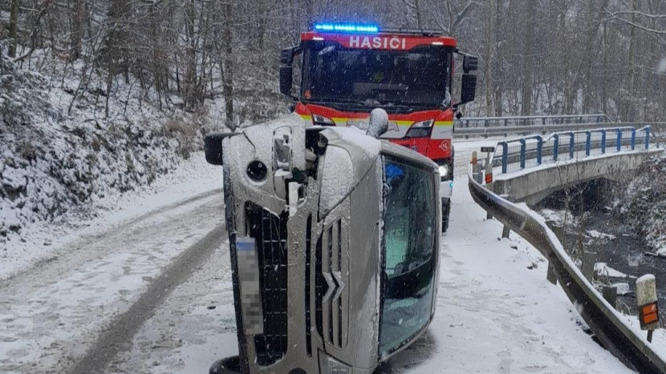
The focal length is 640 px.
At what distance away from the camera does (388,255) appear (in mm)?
4176

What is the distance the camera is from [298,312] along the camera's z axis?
3668mm

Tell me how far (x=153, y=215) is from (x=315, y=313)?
8635 millimetres

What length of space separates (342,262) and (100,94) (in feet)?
50.6

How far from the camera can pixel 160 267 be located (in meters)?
7.95

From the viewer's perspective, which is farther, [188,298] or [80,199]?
[80,199]

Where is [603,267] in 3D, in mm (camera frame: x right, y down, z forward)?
(4859, 1440, 11422)

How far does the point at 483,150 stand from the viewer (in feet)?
50.1

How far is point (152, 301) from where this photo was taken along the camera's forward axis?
21.6ft

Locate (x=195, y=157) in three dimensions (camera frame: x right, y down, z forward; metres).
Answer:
(-4.17, -0.90, 19.28)

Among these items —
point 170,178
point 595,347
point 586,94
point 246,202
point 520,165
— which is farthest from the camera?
point 586,94

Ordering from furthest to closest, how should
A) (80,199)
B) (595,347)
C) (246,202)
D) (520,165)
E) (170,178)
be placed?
(520,165)
(170,178)
(80,199)
(595,347)
(246,202)

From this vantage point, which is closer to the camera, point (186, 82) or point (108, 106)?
point (108, 106)

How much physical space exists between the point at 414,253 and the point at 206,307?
8.69 feet

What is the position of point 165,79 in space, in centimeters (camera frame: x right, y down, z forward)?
(-569, -366, 2164)

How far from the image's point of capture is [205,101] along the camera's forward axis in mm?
24500

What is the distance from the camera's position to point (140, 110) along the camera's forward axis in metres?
18.3

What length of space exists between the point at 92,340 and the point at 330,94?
19.9 ft

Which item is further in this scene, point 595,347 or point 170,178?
point 170,178

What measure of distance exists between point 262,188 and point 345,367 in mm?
1183

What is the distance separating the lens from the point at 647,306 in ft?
19.4

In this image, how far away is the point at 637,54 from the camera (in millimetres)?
51312

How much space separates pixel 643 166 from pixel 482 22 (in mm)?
30309
